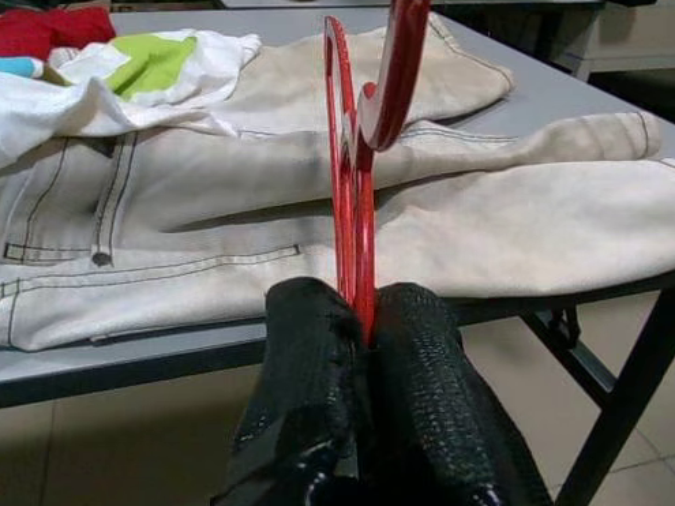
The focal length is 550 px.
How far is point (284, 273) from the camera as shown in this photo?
0.263 m

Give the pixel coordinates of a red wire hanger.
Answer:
(348, 199)

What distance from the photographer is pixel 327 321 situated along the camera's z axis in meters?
0.075

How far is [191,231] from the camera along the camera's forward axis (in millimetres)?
283

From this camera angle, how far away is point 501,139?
0.418 metres

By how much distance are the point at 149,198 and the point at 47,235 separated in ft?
0.166

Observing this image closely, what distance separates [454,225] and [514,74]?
0.364 metres

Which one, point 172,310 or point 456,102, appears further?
point 456,102

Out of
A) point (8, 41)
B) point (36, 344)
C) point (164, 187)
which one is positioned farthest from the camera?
point (8, 41)

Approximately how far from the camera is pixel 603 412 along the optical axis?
23.22 inches

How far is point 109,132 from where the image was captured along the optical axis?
9.91 inches

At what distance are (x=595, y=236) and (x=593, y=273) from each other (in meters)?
0.029

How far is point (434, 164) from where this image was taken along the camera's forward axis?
31.2cm

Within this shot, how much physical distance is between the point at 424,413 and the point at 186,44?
0.492m

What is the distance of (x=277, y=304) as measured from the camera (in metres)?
0.083

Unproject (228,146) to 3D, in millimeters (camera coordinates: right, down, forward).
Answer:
(-55, -54, 276)

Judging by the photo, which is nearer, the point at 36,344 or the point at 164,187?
the point at 36,344

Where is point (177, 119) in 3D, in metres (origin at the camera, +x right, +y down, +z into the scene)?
(-0.080, -0.067, 0.273)
